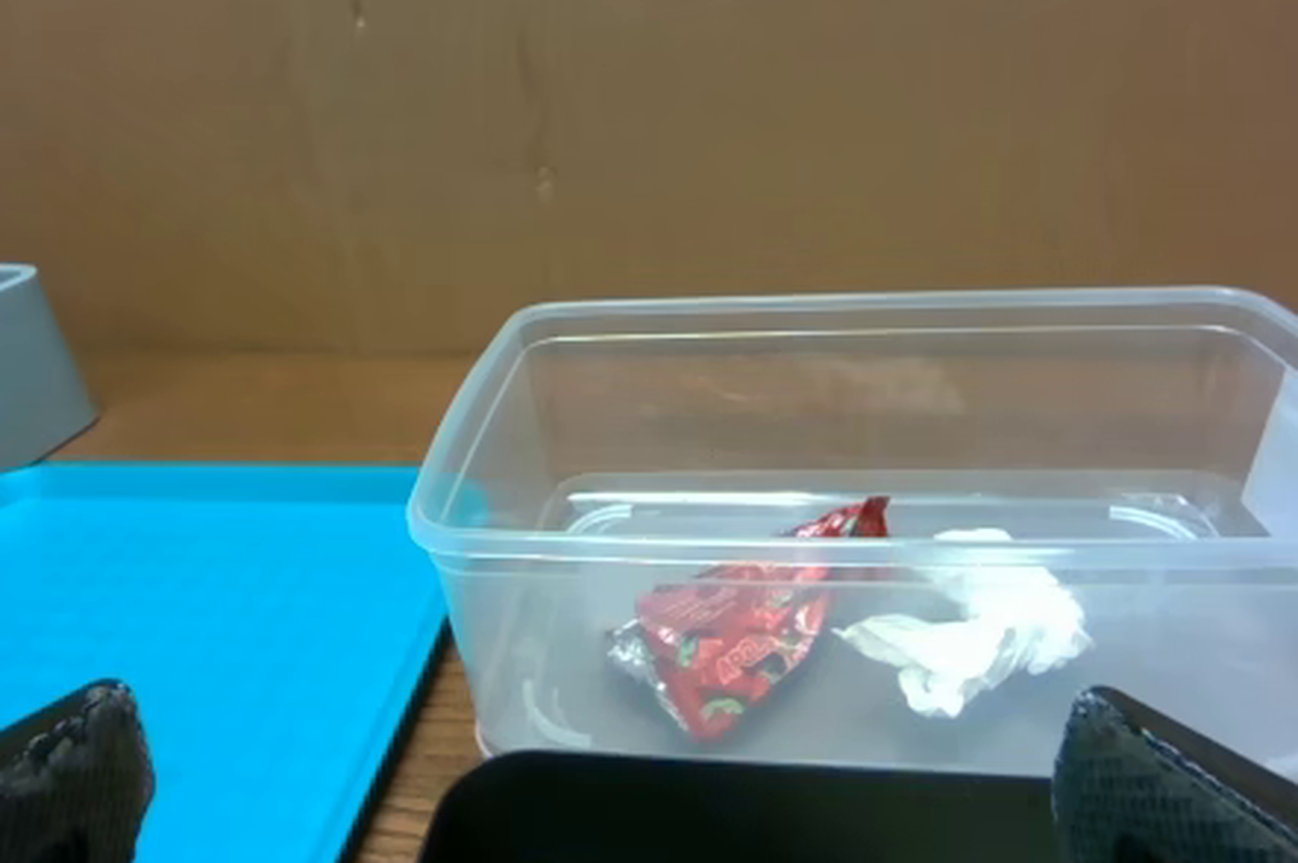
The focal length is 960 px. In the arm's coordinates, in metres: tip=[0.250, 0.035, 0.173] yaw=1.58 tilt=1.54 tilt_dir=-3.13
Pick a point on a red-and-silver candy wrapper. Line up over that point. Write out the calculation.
Red-and-silver candy wrapper: pixel (718, 638)
Going straight down, the gripper lands: below the picture
Error right in the picture ≈ 0.025 m
Error up in the picture ≈ 0.150 m
Picture right, in the arm's axes = (cos(yaw), sin(yaw)) = (cos(1.58), sin(1.58)) = (-0.009, 1.000)
Picture up, in the arm's axes = (-sin(yaw), cos(yaw)) = (-1.000, -0.009)
Move = error right × picture right + error up × picture up = 0.025 × (-0.009, 1.000) + 0.150 × (-1.000, -0.009) = (-0.150, 0.024) m
Target = tip + move = (0.250, 0.035) + (-0.150, 0.024) = (0.100, 0.059) m
Length of the move = √((-0.150)² + 0.024²) = 0.152 m
Lined up before moving (within 0.02 m)? 0.152 ≥ 0.02, so no
